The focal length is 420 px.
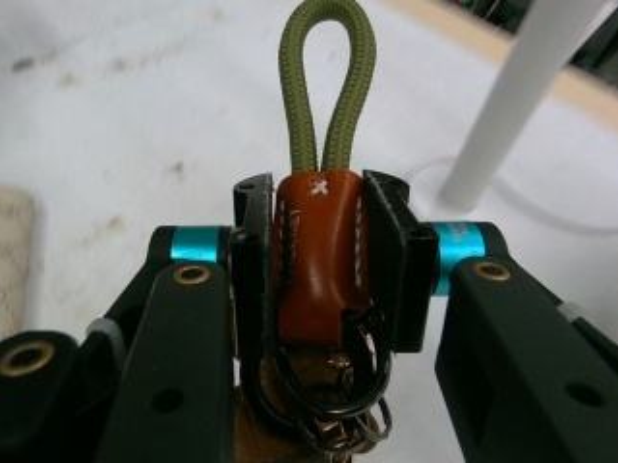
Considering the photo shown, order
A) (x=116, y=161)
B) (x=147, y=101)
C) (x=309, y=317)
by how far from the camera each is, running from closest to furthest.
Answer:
(x=309, y=317)
(x=116, y=161)
(x=147, y=101)

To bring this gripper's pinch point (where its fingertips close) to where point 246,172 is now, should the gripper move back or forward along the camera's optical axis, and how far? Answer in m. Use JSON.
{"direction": "forward", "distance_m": 0.137}

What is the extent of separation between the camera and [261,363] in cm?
10.1

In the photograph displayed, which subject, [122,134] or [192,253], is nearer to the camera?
[192,253]

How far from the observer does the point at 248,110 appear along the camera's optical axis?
0.282 m

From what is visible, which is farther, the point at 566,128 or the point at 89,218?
the point at 566,128

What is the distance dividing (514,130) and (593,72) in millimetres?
1588

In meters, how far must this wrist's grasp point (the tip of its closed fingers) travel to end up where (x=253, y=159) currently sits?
0.156

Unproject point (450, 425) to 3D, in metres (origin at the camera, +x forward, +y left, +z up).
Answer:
(0.179, -0.059, -0.081)

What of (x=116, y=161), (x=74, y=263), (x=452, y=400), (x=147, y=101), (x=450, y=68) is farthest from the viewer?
(x=450, y=68)

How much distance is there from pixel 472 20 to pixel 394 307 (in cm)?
35.3

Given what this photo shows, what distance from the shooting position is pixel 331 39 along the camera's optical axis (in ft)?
1.101

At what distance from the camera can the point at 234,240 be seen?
0.281ft

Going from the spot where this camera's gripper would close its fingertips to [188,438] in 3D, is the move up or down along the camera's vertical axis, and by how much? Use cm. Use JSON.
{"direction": "down", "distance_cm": 1.6}

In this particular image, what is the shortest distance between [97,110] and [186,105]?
2.36 inches

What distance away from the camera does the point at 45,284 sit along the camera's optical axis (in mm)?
200

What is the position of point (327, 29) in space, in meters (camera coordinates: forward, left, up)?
(0.344, -0.015, 0.165)

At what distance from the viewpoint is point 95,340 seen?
0.068m

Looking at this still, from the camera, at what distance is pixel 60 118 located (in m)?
0.269

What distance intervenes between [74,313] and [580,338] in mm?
200

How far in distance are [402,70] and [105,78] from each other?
0.717 ft

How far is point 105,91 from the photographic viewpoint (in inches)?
11.31

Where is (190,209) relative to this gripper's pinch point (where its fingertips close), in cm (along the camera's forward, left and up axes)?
(11.9, 6.8, 1.9)

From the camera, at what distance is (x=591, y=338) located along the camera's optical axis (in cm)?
7.3

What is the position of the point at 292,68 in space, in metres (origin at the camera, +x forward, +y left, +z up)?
(0.119, 0.005, 0.046)

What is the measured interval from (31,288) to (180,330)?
181 millimetres

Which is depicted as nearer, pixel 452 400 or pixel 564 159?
pixel 452 400
